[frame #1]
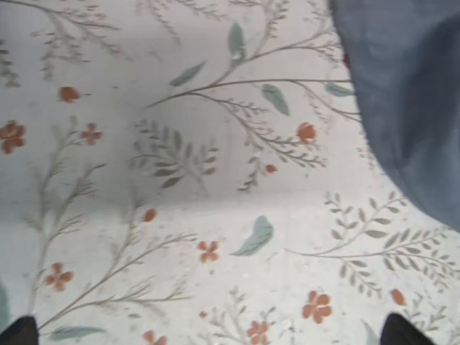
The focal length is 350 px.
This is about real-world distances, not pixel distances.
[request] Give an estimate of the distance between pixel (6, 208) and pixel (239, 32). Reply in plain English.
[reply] Pixel (6, 208) and pixel (239, 32) are 6.6 inches apart.
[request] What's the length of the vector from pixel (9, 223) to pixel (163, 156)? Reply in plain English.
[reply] The 3D distance between pixel (9, 223) and pixel (163, 156) comes to 3.6 inches.
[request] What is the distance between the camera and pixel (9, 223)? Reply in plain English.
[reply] The distance between the camera and pixel (9, 223) comes out to 7.4 inches.
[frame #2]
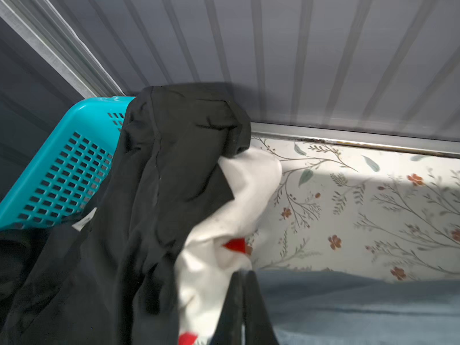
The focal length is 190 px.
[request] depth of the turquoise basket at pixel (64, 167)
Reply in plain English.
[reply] Judging by eye, the turquoise basket at pixel (64, 167) is 11.4 inches from the camera.
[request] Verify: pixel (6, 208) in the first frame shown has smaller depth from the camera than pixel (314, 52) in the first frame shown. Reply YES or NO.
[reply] YES
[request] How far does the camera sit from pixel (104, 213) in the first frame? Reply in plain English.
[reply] Seen from the camera, pixel (104, 213) in the first frame lies at a depth of 7.7 inches.
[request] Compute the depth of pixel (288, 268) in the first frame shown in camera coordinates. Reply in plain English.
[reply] The camera sees pixel (288, 268) in the first frame shown at a depth of 8.1 inches.
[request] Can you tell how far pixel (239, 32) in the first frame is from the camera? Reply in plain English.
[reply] Pixel (239, 32) in the first frame is at a depth of 8.3 inches.
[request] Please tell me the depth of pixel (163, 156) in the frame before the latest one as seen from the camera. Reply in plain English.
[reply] From where the picture was taken, pixel (163, 156) in the frame before the latest one is about 7.9 inches away.
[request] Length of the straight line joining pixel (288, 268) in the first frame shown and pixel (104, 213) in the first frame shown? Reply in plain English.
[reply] Pixel (288, 268) in the first frame shown and pixel (104, 213) in the first frame shown are 4.3 inches apart.
